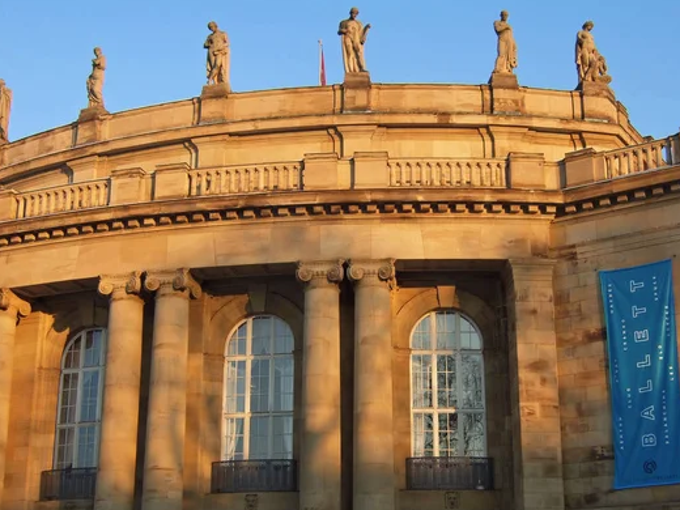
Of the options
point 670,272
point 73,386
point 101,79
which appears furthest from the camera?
point 101,79

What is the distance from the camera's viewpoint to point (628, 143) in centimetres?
3559

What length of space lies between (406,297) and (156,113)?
435 inches

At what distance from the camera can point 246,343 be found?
31.1 m

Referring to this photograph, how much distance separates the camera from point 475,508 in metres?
28.5

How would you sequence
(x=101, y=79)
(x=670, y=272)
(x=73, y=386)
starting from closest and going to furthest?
(x=670, y=272)
(x=73, y=386)
(x=101, y=79)

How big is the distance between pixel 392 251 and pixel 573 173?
198 inches

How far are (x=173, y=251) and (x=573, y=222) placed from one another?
10.3m

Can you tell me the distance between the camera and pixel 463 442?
29.4 metres

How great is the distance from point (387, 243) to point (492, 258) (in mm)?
2637

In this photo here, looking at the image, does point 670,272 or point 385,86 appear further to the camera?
point 385,86

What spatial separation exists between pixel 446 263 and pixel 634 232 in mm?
4709

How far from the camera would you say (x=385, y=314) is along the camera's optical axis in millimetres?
28678

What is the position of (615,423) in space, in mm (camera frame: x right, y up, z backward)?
(6421, -3920, -26946)

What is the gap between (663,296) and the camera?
27223 mm

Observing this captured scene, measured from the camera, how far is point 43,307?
107 ft

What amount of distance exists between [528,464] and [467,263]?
537 centimetres

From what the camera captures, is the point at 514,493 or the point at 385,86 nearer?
the point at 514,493

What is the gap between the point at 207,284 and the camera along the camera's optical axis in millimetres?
31248

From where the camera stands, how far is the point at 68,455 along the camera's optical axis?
31.7 meters

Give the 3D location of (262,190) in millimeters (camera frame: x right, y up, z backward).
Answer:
(-2040, 1698, -30277)

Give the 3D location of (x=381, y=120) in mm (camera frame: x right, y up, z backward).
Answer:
(1213, 3947, -33976)

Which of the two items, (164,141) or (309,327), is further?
(164,141)
